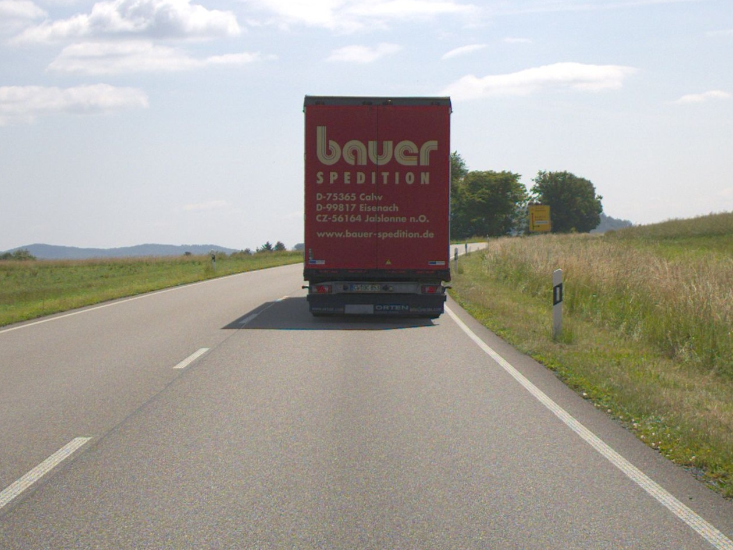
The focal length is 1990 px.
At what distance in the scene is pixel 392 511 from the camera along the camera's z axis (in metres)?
11.1

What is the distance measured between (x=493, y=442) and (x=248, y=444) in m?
1.87

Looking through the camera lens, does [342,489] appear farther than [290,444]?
No

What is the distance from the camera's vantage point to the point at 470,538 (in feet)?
33.2

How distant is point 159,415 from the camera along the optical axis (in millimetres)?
16711

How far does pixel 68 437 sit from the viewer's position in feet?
49.0

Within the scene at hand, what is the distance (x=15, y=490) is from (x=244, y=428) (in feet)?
13.1

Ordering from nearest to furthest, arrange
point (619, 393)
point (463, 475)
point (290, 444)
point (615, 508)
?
point (615, 508), point (463, 475), point (290, 444), point (619, 393)

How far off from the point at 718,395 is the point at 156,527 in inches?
376

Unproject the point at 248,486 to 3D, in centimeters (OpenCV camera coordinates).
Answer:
(-72, 128, 1211)

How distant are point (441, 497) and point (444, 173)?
881 inches

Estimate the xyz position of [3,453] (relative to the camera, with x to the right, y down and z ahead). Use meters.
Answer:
(-2.53, 1.23, 13.89)

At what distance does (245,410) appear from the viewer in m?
17.3

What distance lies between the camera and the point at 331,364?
2346 centimetres

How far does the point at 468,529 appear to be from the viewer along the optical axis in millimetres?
10481

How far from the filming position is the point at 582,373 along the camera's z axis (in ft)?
72.9

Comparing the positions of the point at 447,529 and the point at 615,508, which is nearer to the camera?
the point at 447,529

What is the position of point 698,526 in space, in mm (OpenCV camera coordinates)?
(1784, 1338, 10717)

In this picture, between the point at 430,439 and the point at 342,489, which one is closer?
the point at 342,489

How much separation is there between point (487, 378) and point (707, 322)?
16.1 feet

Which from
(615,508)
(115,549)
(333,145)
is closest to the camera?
(115,549)

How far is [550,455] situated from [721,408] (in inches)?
154

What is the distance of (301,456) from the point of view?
13.8m
